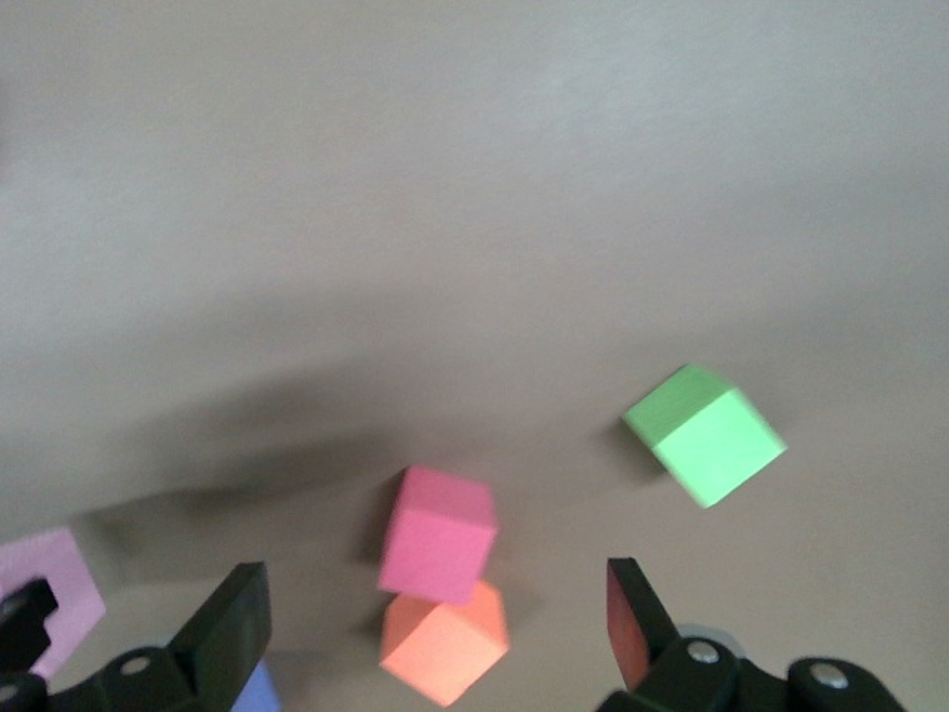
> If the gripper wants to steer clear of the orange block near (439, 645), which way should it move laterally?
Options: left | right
right
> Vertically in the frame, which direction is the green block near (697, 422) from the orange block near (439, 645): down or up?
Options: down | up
up
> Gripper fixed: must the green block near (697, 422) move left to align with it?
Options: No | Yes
Yes
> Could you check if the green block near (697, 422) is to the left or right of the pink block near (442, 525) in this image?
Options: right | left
right
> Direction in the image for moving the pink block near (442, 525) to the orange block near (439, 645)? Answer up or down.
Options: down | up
down
